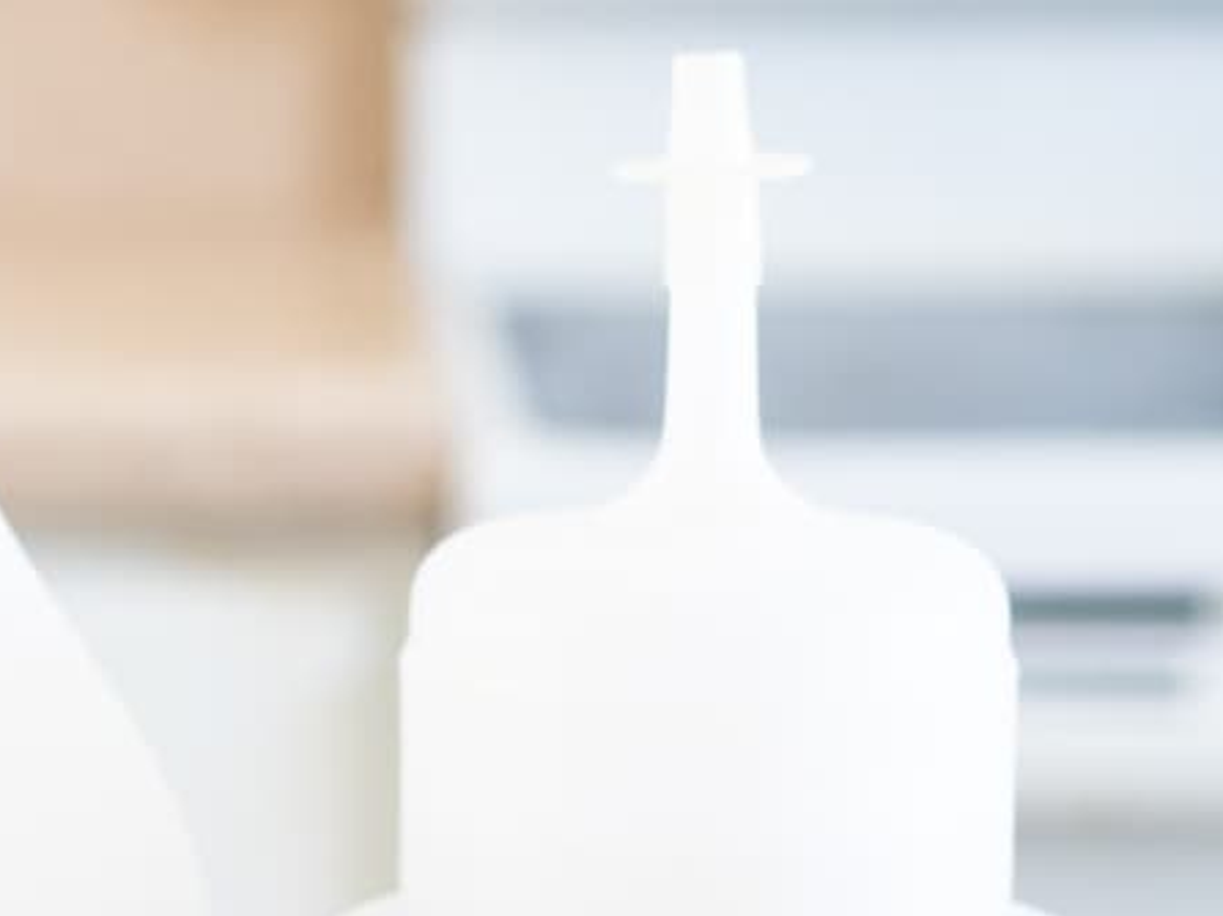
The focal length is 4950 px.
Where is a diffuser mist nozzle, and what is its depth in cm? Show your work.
Position in the image: (711, 174)
Edge pixels: (711, 53), (714, 281)
Size in pixels = √((714 − 711)² + (281 − 53)²) = 228 px
Actual size ≈ 3.4 cm
Depth = focal length × actual size / size in pixels = 4950 × 3.4 / 228 = 73.8 cm
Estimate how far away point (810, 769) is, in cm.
72.7
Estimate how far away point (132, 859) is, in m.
0.755
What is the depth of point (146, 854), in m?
0.758
